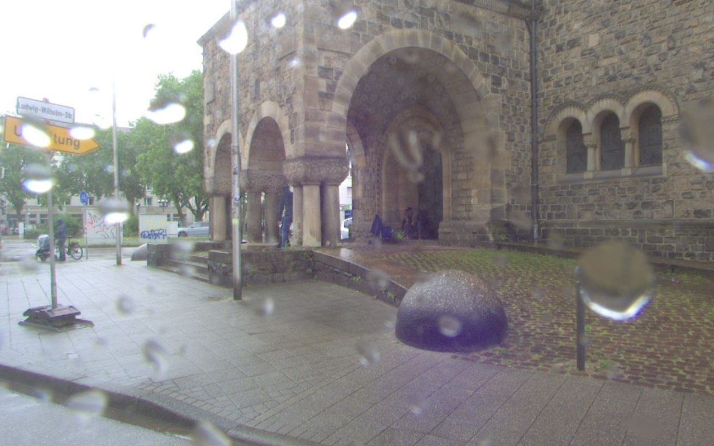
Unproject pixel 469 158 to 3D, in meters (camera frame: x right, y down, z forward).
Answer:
(3.08, -1.70, 14.95)

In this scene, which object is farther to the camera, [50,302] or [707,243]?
[707,243]

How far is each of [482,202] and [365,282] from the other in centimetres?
648

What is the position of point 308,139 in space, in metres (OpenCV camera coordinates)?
(-1.00, -1.68, 11.48)

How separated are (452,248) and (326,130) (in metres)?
5.31

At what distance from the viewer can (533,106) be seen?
49.4ft

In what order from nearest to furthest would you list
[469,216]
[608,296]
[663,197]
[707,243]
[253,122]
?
[608,296], [707,243], [663,197], [253,122], [469,216]

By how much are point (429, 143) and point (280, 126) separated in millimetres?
5634

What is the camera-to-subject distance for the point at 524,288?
8629 mm

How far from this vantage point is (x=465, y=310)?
573 centimetres

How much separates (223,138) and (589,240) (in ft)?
33.9

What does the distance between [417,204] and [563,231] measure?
17.9 ft

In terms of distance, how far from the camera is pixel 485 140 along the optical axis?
47.4 feet

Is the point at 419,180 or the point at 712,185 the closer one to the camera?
the point at 712,185

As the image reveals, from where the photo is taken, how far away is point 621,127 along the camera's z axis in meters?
13.0

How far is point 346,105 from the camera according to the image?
39.2 feet

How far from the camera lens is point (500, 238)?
46.8 feet

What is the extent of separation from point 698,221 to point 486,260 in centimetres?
454

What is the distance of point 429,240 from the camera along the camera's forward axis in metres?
16.7

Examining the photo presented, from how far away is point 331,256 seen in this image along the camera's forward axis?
10.7 metres

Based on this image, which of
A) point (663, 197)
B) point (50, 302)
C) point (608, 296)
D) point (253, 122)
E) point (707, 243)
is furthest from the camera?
point (253, 122)

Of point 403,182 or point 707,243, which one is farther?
point 403,182

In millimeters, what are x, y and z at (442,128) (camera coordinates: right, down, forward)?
(2487, -2657, 15935)
